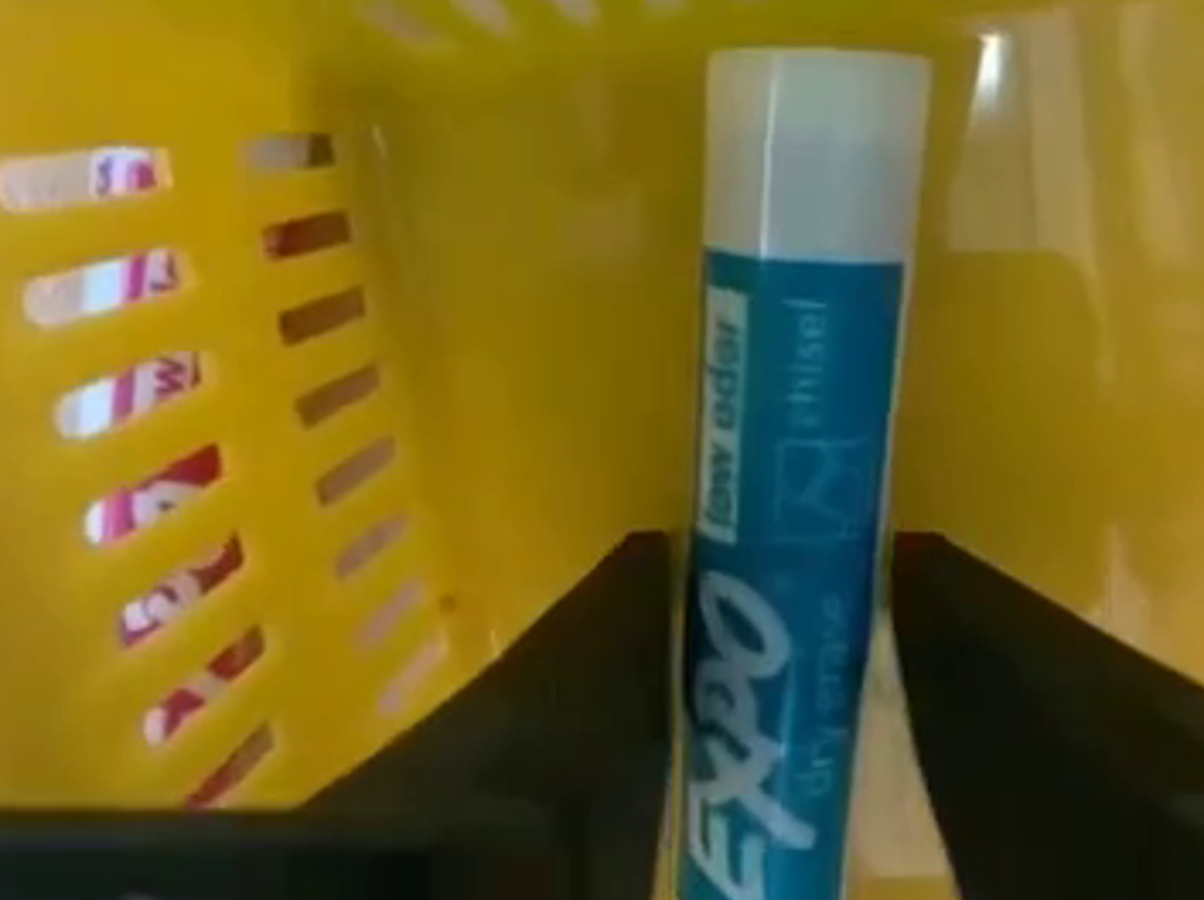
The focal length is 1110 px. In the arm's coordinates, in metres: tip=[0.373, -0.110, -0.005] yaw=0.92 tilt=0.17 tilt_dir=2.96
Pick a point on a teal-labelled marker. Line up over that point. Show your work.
Teal-labelled marker: at (782, 577)
Spot straight below the gripper: (782, 566)
Offset right in the picture: about 0.000 m
Offset up in the picture: about 0.007 m
Picture right, in the arm's axes = (cos(yaw), sin(yaw)) = (cos(0.92), sin(0.92)) = (0.606, 0.796)
Picture up, in the arm's axes = (-sin(yaw), cos(yaw)) = (-0.796, 0.606)
Move = offset right * picture right + offset up * picture up = 0.000 * (0.606, 0.796) + 0.007 * (-0.796, 0.606) = (-0.006, 0.004) m
New position = tip + move = (0.373, -0.110) + (-0.006, 0.004) = (0.367, -0.106) m
Length of the move = sqrt((-0.006)^2 + 0.004^2) = 0.007 m
Lined up to begin with (within 0.02 m)? 0.007 < 0.02, so yes
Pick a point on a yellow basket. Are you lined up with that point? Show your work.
Yellow basket: at (434, 134)
Spot straight below the gripper: (782, 566)
Offset right in the picture: about -0.033 m
Offset up in the picture: about 0.042 m
Picture right, in the arm's axes = (cos(yaw), sin(yaw)) = (cos(0.92), sin(0.92)) = (0.606, 0.796)
Picture up, in the arm's axes = (-sin(yaw), cos(yaw)) = (-0.796, 0.606)
Move = offset right * picture right + offset up * picture up = -0.033 * (0.606, 0.796) + 0.042 * (-0.796, 0.606) = (-0.053, -0.001) m
New position = tip + move = (0.373, -0.110) + (-0.053, -0.001) = (0.320, -0.111) m
Length of the move = sqrt((-0.053)^2 + (-0.001)^2) = 0.053 m
Lined up (within 0.02 m)? 0.053 >= 0.02, so no
